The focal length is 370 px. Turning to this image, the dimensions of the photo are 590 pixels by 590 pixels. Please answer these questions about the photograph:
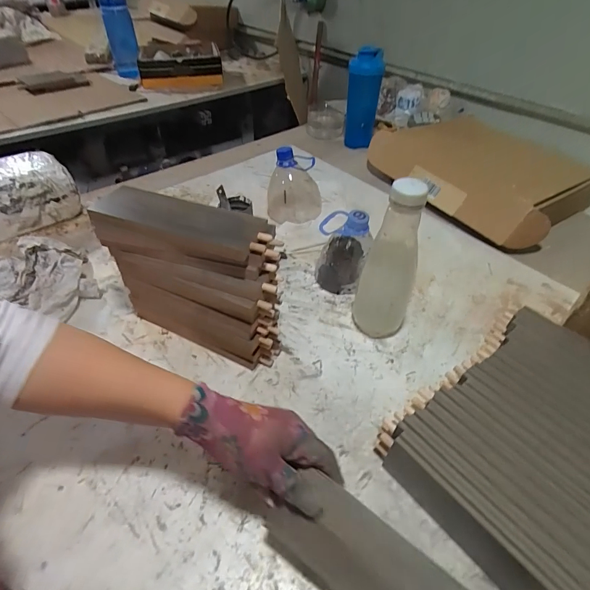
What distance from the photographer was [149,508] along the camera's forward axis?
0.38 metres

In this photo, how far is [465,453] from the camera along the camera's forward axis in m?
0.36

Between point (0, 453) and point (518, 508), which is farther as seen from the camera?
point (0, 453)

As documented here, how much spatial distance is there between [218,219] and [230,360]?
0.20 m

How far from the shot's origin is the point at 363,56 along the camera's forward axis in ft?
2.69

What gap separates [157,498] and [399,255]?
374 mm

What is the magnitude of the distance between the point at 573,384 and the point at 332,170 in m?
0.69

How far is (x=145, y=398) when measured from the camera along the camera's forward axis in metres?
0.31

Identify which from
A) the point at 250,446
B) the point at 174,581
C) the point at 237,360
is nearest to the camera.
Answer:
the point at 250,446

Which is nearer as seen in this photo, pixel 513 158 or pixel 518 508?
pixel 518 508

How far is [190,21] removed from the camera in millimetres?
2202

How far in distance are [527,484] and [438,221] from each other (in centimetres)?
53.2

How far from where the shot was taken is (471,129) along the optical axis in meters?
0.84

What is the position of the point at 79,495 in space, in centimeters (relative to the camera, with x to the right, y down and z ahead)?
(-22.4, 20.8, 38.6)

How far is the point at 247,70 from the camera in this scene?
2.05m

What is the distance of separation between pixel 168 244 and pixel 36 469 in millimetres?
285

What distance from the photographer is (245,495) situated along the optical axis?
0.39 metres

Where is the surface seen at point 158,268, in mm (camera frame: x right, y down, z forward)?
(-168, -33, 457)

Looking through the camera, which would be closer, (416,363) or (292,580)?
(292,580)

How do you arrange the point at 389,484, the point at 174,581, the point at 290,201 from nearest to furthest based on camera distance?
1. the point at 174,581
2. the point at 389,484
3. the point at 290,201

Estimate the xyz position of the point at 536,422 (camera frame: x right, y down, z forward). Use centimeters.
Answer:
(25.4, 13.4, 39.1)

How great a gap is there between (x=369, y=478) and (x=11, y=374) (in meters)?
0.36

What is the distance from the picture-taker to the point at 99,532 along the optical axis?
36.3cm
